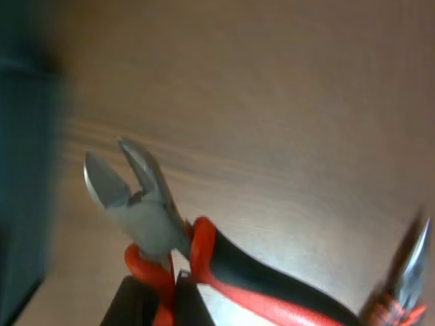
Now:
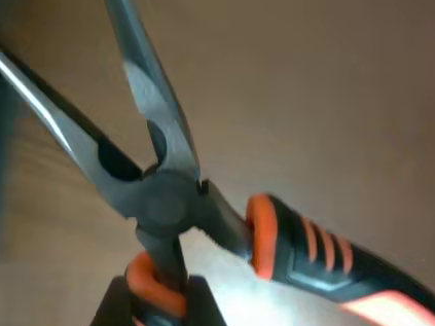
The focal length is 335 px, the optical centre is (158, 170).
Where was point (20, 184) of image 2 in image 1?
[72, 190]
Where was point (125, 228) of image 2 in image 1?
hidden
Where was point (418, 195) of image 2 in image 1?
out of view
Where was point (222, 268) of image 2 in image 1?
[295, 262]
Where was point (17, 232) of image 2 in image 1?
[73, 242]
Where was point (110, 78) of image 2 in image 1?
[166, 67]
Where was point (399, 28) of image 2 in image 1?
out of view
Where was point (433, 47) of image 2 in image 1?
out of view
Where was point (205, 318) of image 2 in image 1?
on the gripper
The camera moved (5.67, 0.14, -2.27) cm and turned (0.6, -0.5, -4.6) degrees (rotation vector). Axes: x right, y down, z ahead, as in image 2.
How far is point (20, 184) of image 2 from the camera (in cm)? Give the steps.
Match in image 1: (72, 190)
Lens distortion: small
Without the rotation = (72, 190) rotated by (-0.6, 0.5, 4.6) degrees = (74, 187)
Parallax in x = 74 - 20 = 54 px
Pixels from centre = 74 - 158 = -84 px
Depth = (focal length * move right - pixels from centre * move ahead) / parallax = (335 * 5.67 - (-84) * (-2.27)) / 54 = (1899.45 - 190.68) / 54 = 1708.77 / 54 = 31.6 cm
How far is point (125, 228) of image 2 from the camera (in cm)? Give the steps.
Match in image 1: hidden, so can't triangulate
Depth by eye: about 31.6 cm
